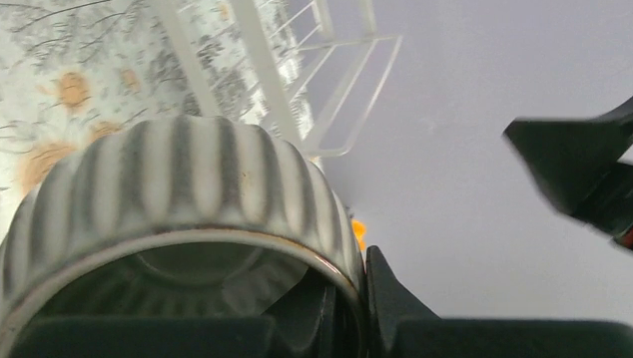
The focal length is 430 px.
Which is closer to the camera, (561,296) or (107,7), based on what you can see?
(107,7)

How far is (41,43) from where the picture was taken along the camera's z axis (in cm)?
25.3

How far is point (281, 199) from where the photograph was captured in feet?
0.345

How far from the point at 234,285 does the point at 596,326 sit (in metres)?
0.144

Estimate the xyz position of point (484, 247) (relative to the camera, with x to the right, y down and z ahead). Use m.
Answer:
(0.286, 0.117, 0.700)

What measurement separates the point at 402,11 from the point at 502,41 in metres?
0.139

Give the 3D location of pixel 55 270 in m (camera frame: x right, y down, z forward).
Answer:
(-0.053, 0.019, 0.092)

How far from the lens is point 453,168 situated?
655 mm

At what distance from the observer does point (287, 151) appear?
120 millimetres

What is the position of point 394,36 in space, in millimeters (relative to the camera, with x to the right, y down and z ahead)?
(109, -197, 591)

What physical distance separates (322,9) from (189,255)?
1.405 feet

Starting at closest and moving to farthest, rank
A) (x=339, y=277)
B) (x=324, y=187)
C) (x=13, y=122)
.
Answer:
1. (x=339, y=277)
2. (x=324, y=187)
3. (x=13, y=122)

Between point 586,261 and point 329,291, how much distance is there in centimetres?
71.4

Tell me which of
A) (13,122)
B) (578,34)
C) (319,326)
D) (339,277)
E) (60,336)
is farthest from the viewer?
(578,34)

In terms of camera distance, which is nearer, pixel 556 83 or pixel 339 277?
pixel 339 277

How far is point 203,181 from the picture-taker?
0.100 m

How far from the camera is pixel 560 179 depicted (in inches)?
9.79

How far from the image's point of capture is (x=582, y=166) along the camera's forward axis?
0.250m

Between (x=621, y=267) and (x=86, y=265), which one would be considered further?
(x=621, y=267)

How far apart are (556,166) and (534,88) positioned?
14.64 inches

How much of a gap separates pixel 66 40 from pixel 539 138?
0.283 meters

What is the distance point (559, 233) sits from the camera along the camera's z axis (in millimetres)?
646

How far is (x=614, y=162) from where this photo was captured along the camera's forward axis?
254 millimetres
